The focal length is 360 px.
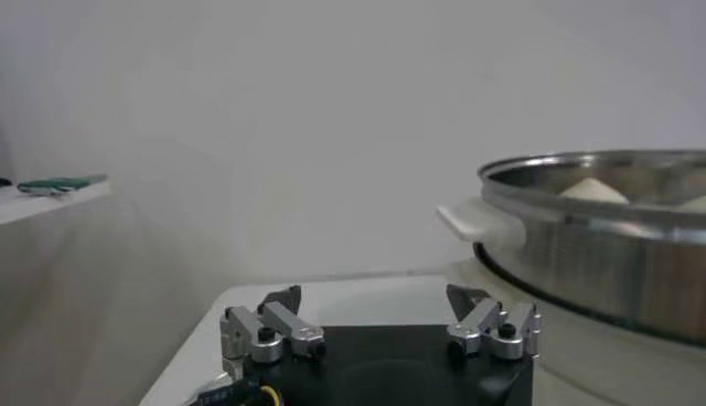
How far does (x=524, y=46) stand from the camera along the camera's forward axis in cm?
55.0

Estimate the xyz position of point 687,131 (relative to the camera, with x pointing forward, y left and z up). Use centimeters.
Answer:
(58.4, -54.0, 12.1)

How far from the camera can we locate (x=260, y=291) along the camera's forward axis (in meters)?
0.61

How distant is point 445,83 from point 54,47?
0.61m

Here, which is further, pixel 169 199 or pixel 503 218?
pixel 169 199

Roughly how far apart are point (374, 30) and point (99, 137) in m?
0.48

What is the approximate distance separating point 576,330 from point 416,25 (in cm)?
47.6

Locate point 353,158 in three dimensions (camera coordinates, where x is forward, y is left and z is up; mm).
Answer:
(596, 5, 79)

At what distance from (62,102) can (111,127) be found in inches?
3.33

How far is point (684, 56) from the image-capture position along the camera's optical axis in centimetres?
55.5

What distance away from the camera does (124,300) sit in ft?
2.17

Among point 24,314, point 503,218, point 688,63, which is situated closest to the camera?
point 503,218

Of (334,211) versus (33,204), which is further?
(334,211)

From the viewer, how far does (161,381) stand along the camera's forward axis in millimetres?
412

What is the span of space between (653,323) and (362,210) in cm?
45.4

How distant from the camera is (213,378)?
0.41 meters

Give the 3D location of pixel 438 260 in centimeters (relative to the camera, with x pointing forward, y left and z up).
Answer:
(64.1, -14.5, -9.6)

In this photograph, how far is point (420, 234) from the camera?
0.63m

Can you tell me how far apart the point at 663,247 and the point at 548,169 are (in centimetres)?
23.0

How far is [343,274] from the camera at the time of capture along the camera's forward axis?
64.6 centimetres

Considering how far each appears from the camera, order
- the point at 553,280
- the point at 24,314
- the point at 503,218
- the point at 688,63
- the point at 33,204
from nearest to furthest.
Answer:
the point at 553,280 → the point at 503,218 → the point at 33,204 → the point at 688,63 → the point at 24,314

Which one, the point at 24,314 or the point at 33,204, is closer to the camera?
the point at 33,204

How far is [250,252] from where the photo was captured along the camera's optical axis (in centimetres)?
63.8
